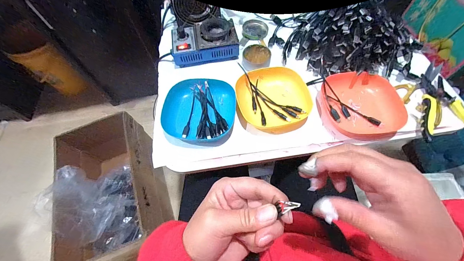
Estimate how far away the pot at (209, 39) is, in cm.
48.4
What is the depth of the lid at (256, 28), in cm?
54.1
